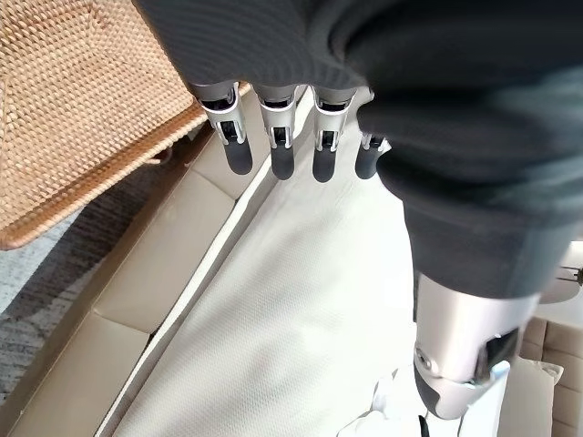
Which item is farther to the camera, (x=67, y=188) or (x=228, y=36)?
(x=67, y=188)

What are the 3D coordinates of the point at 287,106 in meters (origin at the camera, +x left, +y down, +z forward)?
(0.007, -0.067, 0.149)

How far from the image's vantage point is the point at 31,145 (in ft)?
1.243

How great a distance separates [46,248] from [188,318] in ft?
1.061

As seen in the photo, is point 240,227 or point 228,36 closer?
point 228,36

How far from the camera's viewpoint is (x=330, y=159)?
0.173 meters

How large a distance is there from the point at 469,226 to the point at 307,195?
0.388 metres

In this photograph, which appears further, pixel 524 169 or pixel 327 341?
pixel 327 341

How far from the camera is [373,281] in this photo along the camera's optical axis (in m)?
0.423

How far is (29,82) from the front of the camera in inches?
15.05

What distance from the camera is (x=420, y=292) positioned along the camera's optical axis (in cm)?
7.9

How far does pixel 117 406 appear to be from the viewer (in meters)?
0.371

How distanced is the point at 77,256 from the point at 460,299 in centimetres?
64.2

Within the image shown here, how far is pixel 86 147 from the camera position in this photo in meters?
0.412

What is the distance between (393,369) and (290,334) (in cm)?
20.1

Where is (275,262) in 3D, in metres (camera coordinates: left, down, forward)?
(0.035, 0.036, 0.402)

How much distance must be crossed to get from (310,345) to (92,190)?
332 millimetres

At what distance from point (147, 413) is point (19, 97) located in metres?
0.434

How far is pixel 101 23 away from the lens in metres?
0.417

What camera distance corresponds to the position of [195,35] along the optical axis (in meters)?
0.072

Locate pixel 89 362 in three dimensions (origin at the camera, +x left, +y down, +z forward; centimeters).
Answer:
(26.1, 15.5, 36.1)
